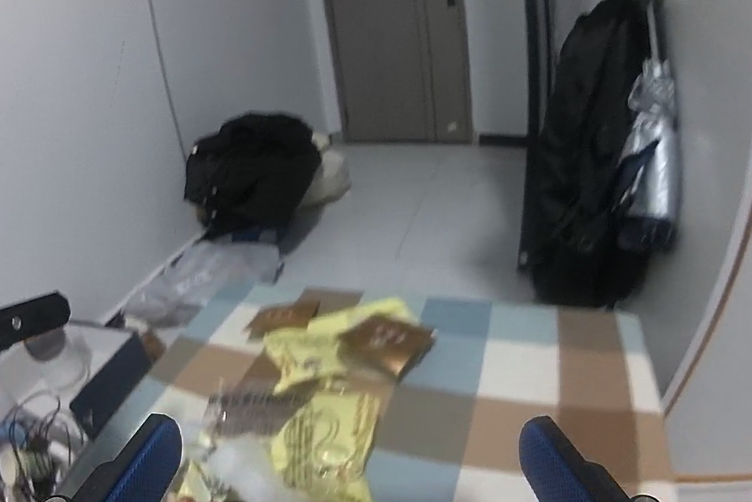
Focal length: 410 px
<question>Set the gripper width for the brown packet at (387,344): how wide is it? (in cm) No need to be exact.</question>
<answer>6 centimetres</answer>
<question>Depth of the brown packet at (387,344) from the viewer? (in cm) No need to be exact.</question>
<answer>30 centimetres</answer>
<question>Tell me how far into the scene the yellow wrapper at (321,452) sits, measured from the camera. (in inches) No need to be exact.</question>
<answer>9 inches</answer>
